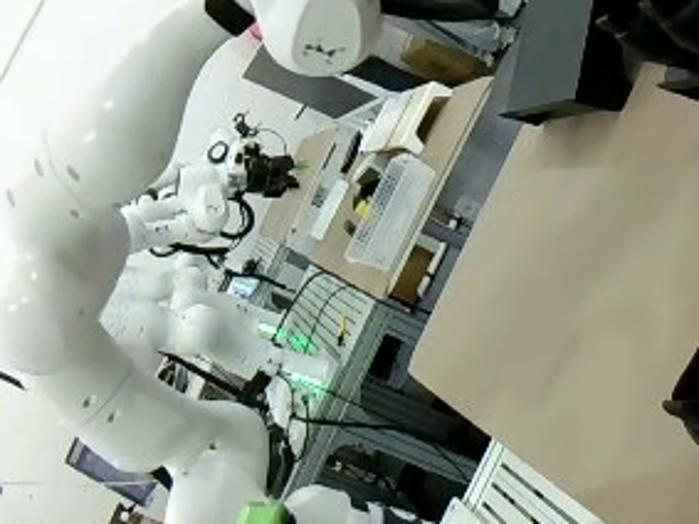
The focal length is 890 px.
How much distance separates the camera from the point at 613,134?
97.4 centimetres

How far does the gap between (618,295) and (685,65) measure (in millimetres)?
227

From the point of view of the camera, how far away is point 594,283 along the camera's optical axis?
2.837 ft

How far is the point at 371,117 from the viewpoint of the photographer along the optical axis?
3.226 m

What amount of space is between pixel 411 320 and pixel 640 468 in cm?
147.5

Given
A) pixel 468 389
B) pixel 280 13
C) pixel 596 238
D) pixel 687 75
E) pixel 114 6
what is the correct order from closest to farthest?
pixel 280 13
pixel 687 75
pixel 596 238
pixel 468 389
pixel 114 6

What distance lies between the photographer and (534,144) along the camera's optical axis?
1190 millimetres

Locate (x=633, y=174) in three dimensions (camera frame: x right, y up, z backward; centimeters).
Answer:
(29.1, 9.2, -88.7)

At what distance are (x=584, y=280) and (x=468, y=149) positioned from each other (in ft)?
4.360

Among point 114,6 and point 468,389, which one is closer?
point 468,389

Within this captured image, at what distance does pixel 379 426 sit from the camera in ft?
7.084

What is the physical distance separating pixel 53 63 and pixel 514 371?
326.6cm

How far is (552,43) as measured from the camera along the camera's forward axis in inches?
41.97

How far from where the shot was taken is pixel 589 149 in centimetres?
102.2

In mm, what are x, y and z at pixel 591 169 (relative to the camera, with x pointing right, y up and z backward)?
(272, 106, -985)

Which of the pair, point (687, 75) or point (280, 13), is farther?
point (687, 75)

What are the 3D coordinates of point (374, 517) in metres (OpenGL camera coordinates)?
(0.024, -0.306, -1.048)

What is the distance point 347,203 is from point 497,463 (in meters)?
1.712

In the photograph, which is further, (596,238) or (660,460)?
(596,238)

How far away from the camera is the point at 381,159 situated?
107.33 inches

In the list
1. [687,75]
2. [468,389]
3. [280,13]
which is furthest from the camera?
[468,389]

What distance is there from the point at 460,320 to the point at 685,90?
477mm

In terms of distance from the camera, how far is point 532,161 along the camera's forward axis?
1171 mm
